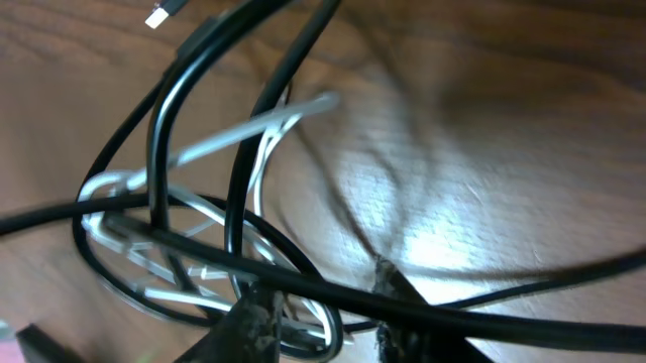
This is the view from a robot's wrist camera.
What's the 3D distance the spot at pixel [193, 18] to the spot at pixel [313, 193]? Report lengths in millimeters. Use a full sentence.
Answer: The segment joining the spot at pixel [193, 18] and the spot at pixel [313, 193] has a length of 112 millimeters.
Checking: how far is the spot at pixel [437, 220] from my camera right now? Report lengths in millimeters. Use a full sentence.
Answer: The spot at pixel [437, 220] has a depth from the camera of 142 millimeters.
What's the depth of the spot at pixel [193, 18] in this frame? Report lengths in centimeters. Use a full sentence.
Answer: The spot at pixel [193, 18] sits 17.1 centimeters from the camera.
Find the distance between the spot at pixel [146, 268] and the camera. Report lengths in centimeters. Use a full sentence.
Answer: Measured from the camera, the spot at pixel [146, 268] is 27.0 centimeters away.
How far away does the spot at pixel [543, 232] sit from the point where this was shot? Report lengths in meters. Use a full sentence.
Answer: The camera is separated from the spot at pixel [543, 232] by 0.124 meters.
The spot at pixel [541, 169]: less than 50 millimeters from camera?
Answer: No.
